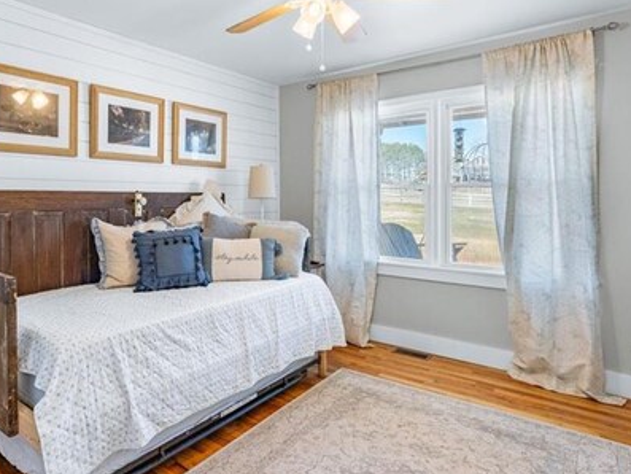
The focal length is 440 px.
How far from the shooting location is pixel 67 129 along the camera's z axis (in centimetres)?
265

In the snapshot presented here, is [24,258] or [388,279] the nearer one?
[24,258]

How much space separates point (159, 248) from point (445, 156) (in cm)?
243

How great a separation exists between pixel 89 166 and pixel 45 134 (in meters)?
0.37

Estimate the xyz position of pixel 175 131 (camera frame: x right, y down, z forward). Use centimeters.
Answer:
(-117, -88, 343)

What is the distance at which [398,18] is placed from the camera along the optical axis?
9.42 feet

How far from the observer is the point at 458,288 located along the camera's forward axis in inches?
146

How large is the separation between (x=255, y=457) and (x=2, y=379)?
1.22m

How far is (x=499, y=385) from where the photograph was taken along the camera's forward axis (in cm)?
327

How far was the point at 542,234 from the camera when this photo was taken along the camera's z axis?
3241 millimetres

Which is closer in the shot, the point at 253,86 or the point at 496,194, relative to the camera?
the point at 496,194

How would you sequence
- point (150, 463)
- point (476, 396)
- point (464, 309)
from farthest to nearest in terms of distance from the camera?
point (464, 309)
point (476, 396)
point (150, 463)

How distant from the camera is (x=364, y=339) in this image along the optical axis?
13.0 feet

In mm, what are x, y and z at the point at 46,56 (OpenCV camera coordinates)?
(-1712, -1151, 2499)

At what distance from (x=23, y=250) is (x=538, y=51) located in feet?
11.8

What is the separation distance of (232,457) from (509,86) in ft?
9.93

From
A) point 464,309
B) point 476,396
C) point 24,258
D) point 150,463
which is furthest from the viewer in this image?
point 464,309

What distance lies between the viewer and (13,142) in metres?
2.38

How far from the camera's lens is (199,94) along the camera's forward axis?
363 centimetres

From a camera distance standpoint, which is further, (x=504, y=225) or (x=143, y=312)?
(x=504, y=225)

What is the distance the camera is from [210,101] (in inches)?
147

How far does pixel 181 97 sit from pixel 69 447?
2.73 m

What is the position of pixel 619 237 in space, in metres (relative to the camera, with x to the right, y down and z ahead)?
(1.94, -0.01, 3.12)
